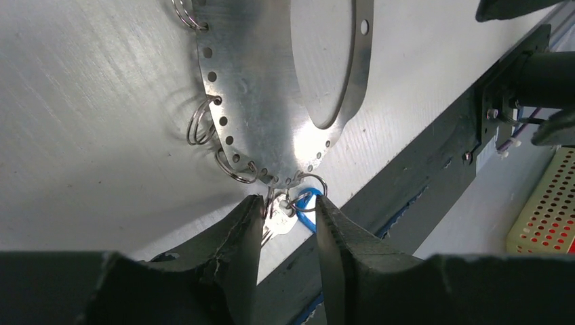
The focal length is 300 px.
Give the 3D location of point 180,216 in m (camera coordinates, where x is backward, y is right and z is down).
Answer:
(-0.137, -0.052, 0.024)

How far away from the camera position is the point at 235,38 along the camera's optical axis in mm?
131

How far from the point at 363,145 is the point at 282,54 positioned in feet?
0.303

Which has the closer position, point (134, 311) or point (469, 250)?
point (134, 311)

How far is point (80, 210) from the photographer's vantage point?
111mm

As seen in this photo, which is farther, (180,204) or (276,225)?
(276,225)

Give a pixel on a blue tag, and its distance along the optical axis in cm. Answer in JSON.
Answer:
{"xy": [308, 203], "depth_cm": 18.4}

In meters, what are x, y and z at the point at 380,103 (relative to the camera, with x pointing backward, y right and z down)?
(-0.211, 0.063, -0.044)

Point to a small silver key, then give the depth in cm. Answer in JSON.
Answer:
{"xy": [278, 222], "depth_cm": 17.4}

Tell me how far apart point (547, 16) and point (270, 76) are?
0.453m

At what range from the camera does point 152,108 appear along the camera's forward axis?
0.118 m

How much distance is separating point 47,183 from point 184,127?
0.172 feet

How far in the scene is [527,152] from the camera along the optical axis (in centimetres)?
49.0

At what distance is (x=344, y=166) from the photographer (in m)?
0.203

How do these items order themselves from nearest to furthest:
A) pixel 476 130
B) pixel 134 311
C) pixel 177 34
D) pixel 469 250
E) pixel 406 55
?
pixel 134 311
pixel 177 34
pixel 406 55
pixel 476 130
pixel 469 250

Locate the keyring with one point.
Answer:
(271, 88)

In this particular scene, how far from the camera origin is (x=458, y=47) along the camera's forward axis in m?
0.264

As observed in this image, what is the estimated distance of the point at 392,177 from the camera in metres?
0.245

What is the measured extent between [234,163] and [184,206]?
3.1cm

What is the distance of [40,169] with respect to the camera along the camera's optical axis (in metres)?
0.100
